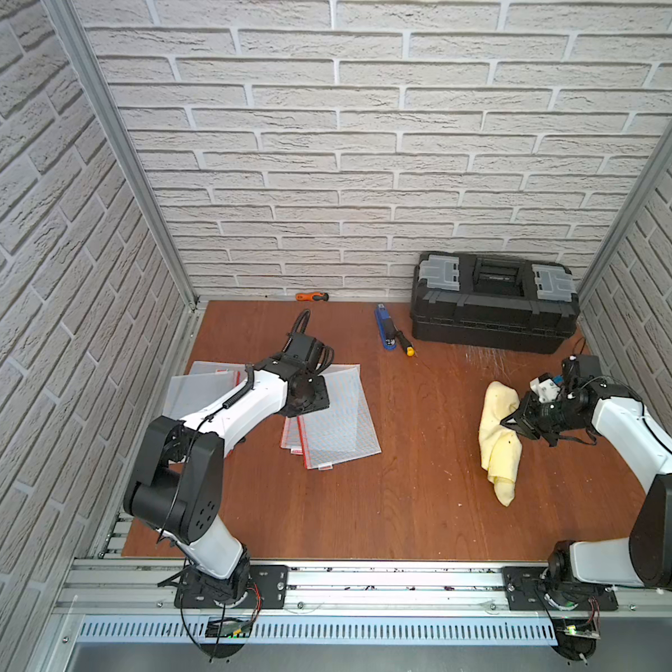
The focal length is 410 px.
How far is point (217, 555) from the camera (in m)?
0.59
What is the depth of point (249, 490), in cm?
87.0
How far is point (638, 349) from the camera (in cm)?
99.9
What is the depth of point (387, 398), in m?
1.02
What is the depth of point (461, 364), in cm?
109.1
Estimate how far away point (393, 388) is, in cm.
104.0
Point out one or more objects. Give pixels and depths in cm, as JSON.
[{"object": "blue tool", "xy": [388, 334], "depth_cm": 109.1}, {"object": "black yellow screwdriver", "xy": [409, 350], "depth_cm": 108.5}, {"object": "black plastic toolbox", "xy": [515, 307], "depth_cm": 98.7}]
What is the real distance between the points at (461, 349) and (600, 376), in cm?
44.2
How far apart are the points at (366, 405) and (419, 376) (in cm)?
16.6
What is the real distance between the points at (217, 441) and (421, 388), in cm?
64.7
